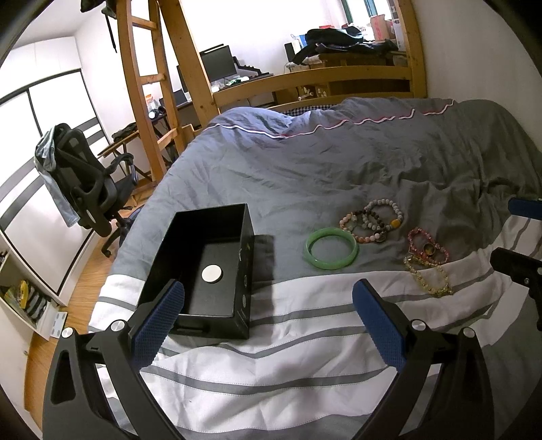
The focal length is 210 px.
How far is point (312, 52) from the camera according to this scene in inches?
31.33

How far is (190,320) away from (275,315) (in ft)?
0.32

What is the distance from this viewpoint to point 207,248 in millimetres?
335

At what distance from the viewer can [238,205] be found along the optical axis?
0.29 m

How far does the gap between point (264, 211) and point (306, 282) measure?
0.17m

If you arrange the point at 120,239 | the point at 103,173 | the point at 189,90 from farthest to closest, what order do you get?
1. the point at 120,239
2. the point at 103,173
3. the point at 189,90

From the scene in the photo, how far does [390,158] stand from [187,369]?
1.634 ft

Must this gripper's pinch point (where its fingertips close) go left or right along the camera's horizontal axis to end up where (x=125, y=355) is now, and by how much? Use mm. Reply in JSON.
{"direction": "left", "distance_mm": 49}

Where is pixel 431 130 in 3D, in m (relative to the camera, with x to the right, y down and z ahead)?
(0.447, -0.262, 0.399)

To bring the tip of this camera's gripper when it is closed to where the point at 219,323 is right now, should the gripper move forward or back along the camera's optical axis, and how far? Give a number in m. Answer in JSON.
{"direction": "forward", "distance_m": 0.052}

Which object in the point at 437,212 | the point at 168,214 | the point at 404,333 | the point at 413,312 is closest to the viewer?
the point at 404,333

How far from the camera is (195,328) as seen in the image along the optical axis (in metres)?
0.20

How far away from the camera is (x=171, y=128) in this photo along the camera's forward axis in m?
0.81

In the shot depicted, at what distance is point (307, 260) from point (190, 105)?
5.906ft

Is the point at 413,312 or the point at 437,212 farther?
the point at 437,212

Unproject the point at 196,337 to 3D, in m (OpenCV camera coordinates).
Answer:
(-0.084, 0.130, 0.207)

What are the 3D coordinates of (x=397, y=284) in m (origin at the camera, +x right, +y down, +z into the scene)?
(0.149, 0.068, 0.203)

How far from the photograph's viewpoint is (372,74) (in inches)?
27.66

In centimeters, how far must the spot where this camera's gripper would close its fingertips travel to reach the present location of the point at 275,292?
13.0

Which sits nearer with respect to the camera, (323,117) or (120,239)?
(323,117)

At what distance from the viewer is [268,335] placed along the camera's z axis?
20.9cm

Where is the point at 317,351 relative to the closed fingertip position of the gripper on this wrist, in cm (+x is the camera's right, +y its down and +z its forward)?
(4.4, 8.0, 3.1)

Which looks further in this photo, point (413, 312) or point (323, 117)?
point (323, 117)

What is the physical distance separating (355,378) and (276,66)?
87.28 inches

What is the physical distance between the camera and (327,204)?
344mm

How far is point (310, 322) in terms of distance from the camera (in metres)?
0.21

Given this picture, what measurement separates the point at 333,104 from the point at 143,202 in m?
1.93
